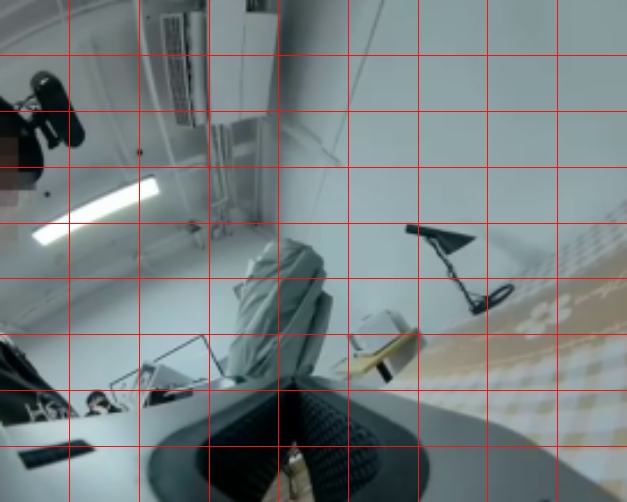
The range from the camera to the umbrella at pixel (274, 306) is 0.2 m.
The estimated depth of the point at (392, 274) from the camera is 1.8 m.
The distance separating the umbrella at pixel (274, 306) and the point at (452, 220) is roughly 1.3 m.
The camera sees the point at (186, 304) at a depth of 2.7 m.
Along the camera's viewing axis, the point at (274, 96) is 2.1 m out.
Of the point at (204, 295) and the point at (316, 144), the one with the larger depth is the point at (204, 295).
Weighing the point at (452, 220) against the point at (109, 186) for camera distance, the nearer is the point at (452, 220).
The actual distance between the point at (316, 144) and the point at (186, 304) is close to 2.5 m.
